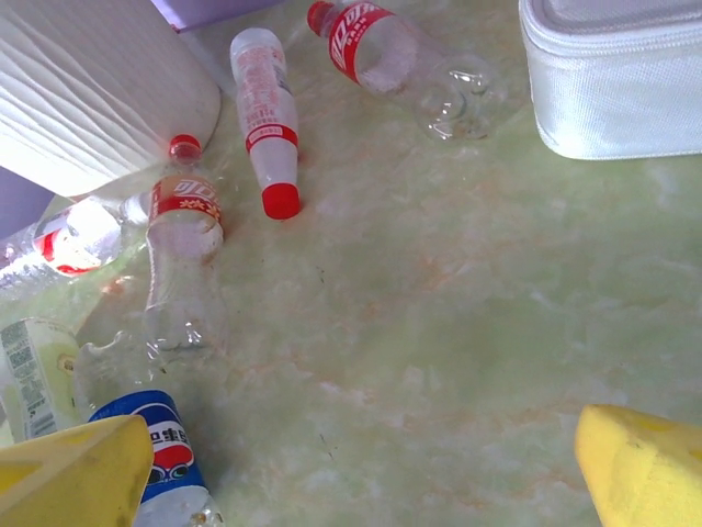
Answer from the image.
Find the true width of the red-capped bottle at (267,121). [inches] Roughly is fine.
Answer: 2
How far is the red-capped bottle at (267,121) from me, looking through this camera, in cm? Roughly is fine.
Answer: 37
